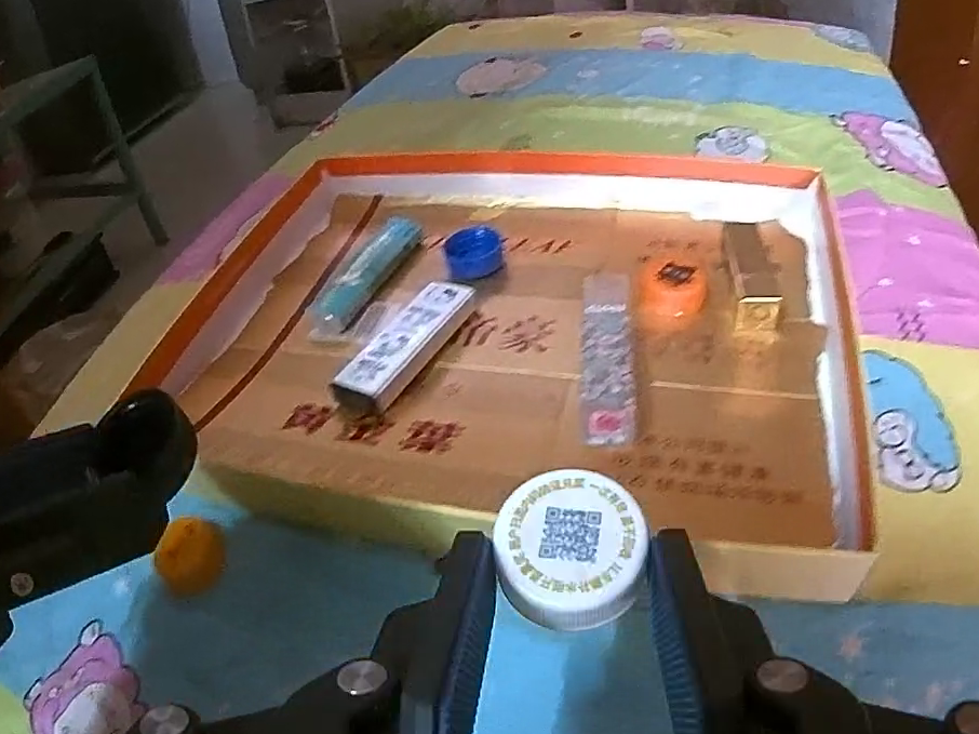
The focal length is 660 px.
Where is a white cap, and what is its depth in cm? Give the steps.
Pixel: (572, 533)
Opposite edges: (546, 626), (590, 472)
Size in pixels = √((590 - 546)² + (626 - 472)²) = 160 px
Real size ≈ 3.0 cm
Distance from the camera = focal length × real size / size in pixels = 660 × 3.0 / 160 = 12.4 cm
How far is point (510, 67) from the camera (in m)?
0.559
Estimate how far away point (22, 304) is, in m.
1.119
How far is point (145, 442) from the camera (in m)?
0.131
